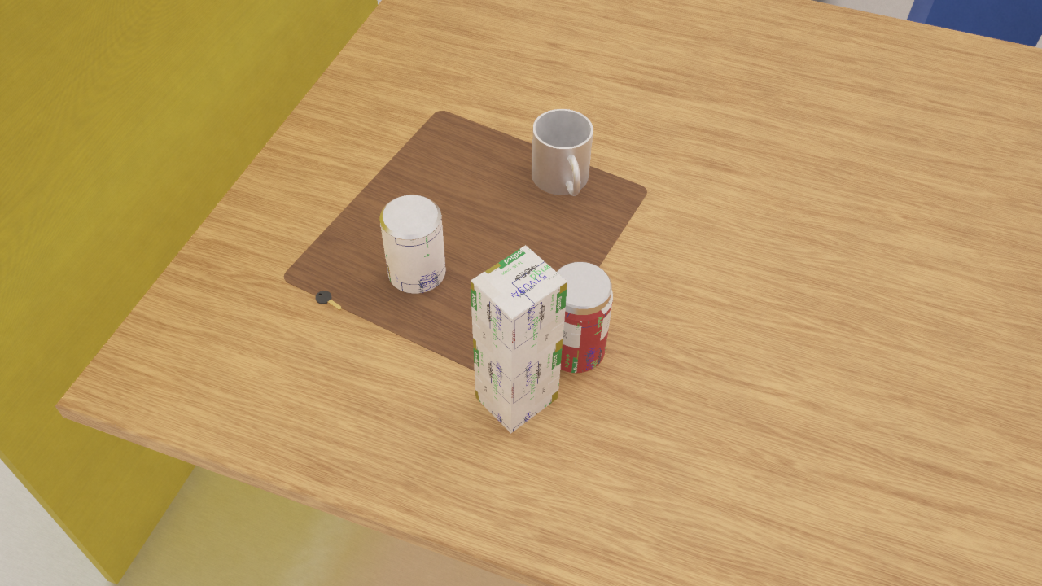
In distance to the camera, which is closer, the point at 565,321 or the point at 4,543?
the point at 565,321

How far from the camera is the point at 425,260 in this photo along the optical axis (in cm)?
111.7

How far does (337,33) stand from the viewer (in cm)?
181.2

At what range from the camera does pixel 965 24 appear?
2188mm

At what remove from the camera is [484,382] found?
1.02 metres

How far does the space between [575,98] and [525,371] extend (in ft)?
1.96

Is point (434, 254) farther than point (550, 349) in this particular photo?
Yes

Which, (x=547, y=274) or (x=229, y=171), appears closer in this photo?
(x=547, y=274)

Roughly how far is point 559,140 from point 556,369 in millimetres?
419

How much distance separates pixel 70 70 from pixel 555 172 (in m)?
0.64

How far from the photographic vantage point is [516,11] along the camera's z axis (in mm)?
1556

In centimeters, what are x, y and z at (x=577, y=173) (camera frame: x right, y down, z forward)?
(7.5, -15.8, 121.2)

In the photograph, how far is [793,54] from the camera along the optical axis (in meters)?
1.49

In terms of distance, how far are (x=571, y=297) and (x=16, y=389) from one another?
0.78 metres

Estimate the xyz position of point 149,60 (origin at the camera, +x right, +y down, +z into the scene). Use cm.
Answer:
(-52.8, -33.0, 130.3)

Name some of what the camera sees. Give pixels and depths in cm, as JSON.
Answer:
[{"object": "key", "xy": [326, 299], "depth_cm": 115.5}, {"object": "mug", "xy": [562, 162], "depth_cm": 123.3}]

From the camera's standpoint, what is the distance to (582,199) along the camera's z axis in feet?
4.19

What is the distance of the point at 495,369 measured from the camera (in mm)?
975
